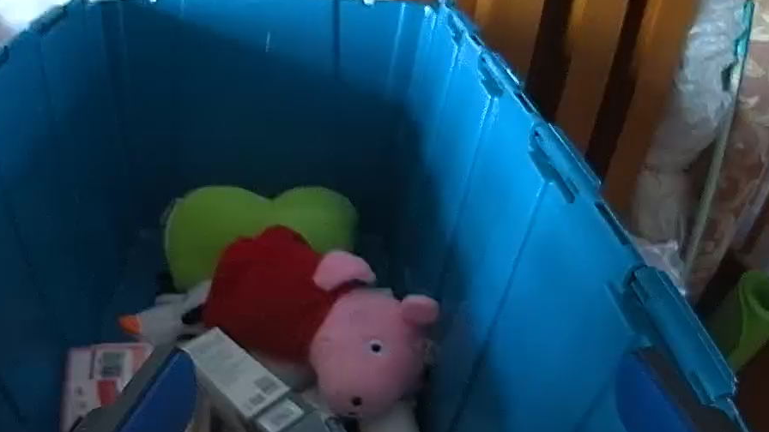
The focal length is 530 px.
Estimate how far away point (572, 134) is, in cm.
82.1
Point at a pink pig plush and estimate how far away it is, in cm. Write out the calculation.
Location: (281, 300)
Edges: (297, 360), (355, 256)
Apparent size = sqrt((355 - 297)^2 + (360 - 256)^2) = 119 px
Actual size ≈ 9.6 cm
Depth = focal length * actual size / apparent size = 530 * 9.6 / 119 = 42.8 cm
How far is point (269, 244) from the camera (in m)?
0.431
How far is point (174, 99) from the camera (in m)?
0.540
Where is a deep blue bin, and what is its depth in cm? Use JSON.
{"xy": [4, 214], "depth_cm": 31.5}
